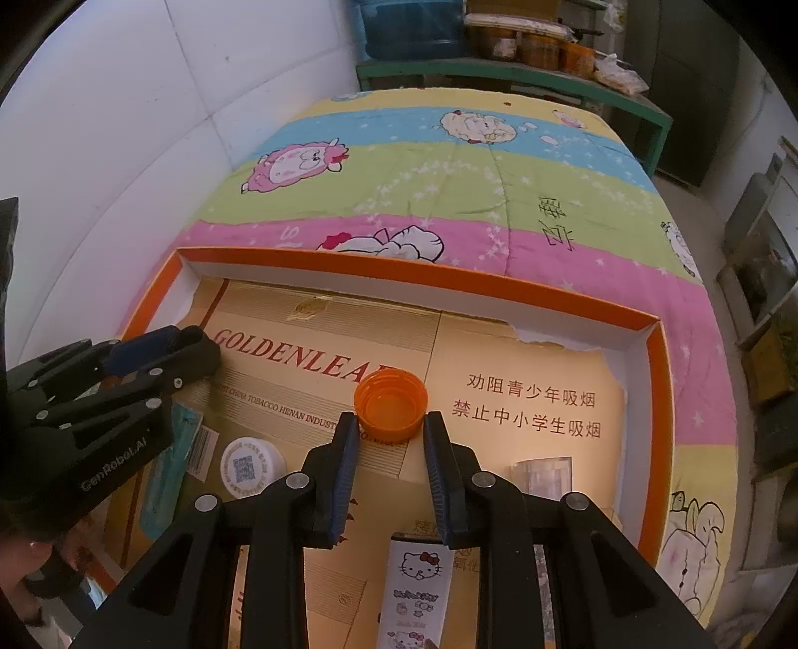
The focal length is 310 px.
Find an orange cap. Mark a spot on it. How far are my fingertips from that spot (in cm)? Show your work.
Where the fingertips would meet: pixel (396, 426), depth ≈ 12.9 cm
Orange cap: pixel (390, 406), depth ≈ 12.9 cm
Forward = object depth − fingertip depth = 12.9 − 12.9 = 0.0 cm
Right of the fingertips ≈ -0.2 cm
Down from the fingertips ≈ -0.9 cm
Distance = √(forward² + right² + down²) = √(0.0² + (-0.2)² + (-0.9)²) = 0.9 cm
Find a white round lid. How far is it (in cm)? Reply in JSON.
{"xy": [252, 467], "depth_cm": 11.3}
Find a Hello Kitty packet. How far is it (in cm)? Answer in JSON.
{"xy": [417, 589], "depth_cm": 8.7}
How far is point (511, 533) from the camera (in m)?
0.057
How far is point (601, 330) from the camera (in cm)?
12.6
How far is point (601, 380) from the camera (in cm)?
12.7
